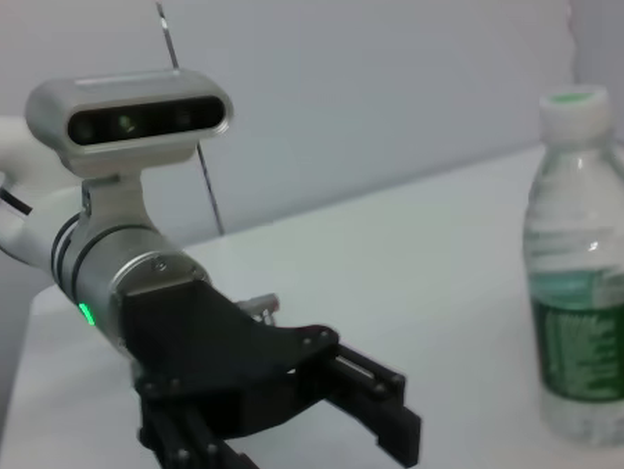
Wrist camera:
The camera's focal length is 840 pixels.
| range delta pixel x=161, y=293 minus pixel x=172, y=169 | -18.3 inches. |
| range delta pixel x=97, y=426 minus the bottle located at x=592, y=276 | 6.2 inches. |
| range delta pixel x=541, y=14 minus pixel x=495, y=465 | 16.9 inches. |
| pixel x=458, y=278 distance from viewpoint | 25.9 inches. |
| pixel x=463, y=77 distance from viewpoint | 34.6 inches. |
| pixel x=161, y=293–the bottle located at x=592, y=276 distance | 8.0 inches. |
